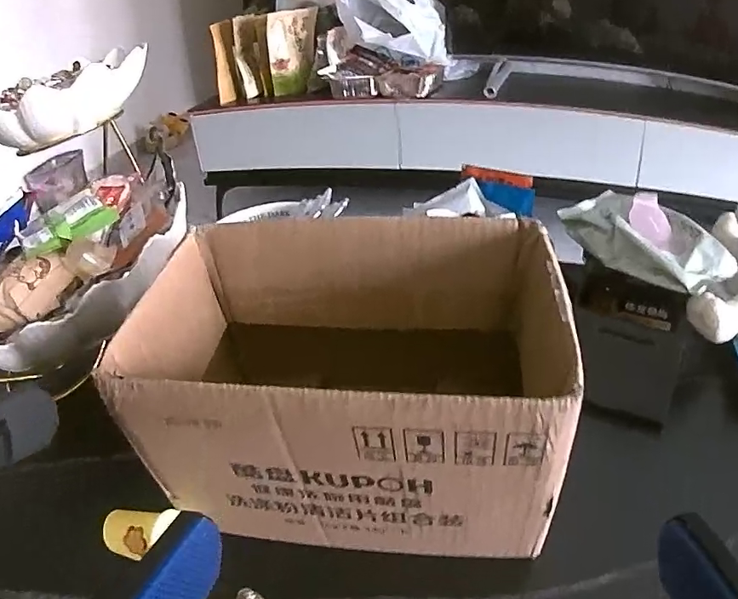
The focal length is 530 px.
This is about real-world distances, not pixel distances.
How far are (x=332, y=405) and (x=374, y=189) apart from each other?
4.448ft

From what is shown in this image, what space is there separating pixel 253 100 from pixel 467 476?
4.853 ft

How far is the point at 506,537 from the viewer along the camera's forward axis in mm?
262

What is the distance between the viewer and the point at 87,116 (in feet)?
1.43

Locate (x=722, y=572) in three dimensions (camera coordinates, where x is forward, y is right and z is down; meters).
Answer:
(0.067, 0.061, 0.047)

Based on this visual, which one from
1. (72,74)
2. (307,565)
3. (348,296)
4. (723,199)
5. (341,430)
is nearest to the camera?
(341,430)

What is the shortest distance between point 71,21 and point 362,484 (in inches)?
109.43

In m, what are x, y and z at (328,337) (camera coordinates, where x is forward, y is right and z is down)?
(0.377, -0.029, 0.027)

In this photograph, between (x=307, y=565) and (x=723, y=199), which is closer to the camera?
(x=307, y=565)

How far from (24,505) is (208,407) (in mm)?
285

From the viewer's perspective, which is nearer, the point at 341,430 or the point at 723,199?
the point at 341,430

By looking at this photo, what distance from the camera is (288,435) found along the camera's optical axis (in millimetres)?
229

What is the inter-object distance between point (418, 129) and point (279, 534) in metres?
1.21

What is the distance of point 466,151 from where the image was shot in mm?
1339

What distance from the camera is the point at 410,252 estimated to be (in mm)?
326

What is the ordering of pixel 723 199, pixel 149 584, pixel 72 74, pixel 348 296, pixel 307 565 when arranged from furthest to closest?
pixel 723 199 > pixel 72 74 > pixel 348 296 > pixel 307 565 > pixel 149 584

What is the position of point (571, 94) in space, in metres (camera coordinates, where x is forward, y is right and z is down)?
(1.272, 0.528, -0.572)

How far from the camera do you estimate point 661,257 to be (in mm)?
360

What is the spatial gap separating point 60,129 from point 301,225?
0.985 ft

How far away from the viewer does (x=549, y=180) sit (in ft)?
4.31

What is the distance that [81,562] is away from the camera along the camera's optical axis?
0.31 m

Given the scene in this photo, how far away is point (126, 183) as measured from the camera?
50.3cm

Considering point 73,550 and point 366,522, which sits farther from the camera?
point 73,550
